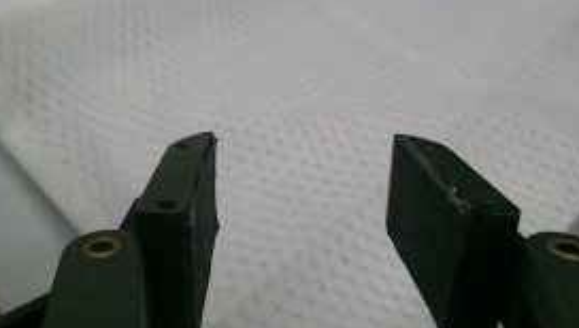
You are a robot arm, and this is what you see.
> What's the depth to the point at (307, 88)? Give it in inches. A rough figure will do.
Roughly 9 in from the viewpoint.
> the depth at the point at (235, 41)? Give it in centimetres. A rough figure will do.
It's 24 cm away.
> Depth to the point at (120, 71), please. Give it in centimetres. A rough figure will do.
21 cm, roughly.
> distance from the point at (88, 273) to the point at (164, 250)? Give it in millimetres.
Looks like 13 mm.
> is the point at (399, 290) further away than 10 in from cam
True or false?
false
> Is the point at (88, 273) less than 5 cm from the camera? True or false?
false
